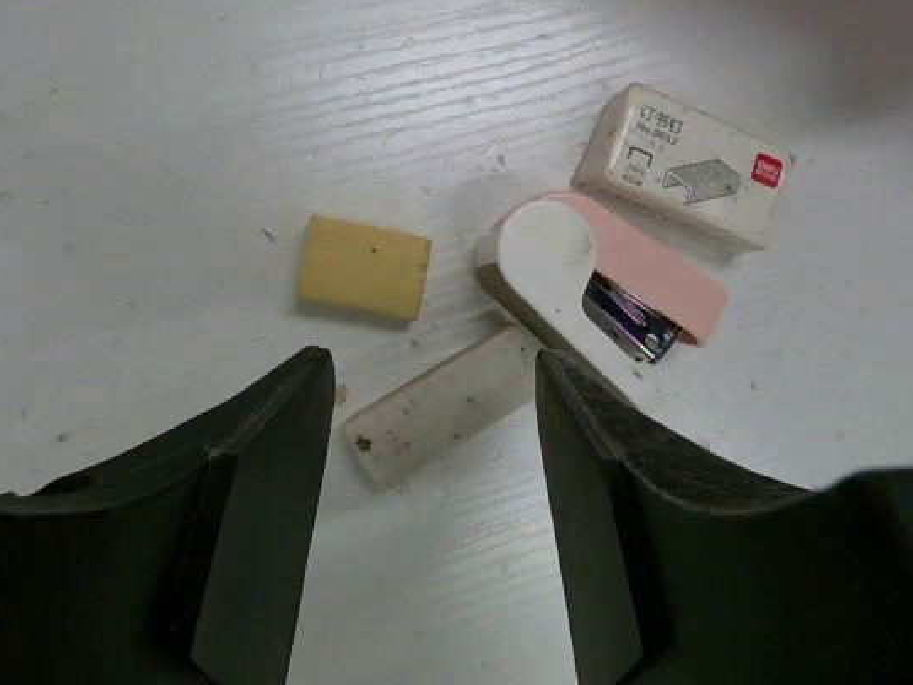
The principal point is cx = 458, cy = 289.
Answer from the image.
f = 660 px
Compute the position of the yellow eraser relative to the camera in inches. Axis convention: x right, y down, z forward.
[-1.0, -0.2, 6.8]
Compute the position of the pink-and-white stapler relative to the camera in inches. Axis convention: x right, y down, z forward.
[1.5, -0.1, 7.2]
